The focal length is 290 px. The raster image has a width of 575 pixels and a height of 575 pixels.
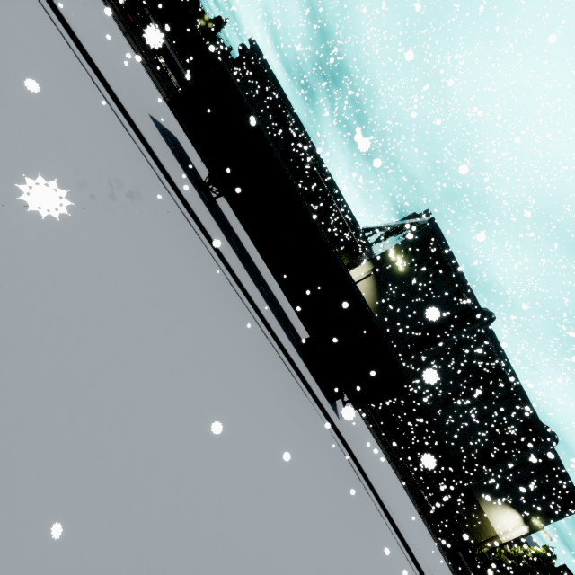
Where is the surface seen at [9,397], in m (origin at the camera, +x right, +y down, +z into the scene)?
(-2.47, 0.98, 2.56)

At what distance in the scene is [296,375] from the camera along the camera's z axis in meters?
11.2

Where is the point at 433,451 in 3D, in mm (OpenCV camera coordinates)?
(18123, 20353, 35688)

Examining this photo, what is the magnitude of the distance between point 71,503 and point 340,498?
326 inches

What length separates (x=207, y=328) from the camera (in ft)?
22.3

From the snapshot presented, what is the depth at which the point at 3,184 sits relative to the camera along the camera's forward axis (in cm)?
373

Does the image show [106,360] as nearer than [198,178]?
Yes

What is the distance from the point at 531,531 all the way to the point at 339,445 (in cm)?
4310

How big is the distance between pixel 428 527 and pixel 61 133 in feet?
96.0

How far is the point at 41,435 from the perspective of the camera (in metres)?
2.63

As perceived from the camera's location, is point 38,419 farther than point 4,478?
Yes

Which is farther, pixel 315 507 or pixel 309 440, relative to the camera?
pixel 309 440

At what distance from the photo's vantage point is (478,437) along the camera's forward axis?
115 feet

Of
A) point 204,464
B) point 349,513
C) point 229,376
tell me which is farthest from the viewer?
point 349,513

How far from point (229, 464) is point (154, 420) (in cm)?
170

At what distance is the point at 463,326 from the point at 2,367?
124 feet

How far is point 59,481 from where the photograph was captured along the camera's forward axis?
2557 millimetres

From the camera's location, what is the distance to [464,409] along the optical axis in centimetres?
3453

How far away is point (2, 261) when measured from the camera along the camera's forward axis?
3170mm

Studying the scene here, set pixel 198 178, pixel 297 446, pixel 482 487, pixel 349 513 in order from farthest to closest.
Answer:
pixel 482 487
pixel 198 178
pixel 349 513
pixel 297 446

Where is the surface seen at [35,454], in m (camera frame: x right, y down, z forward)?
(-2.20, 1.45, 2.51)

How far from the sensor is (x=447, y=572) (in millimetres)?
17203

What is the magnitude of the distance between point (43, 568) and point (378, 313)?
33.1 m
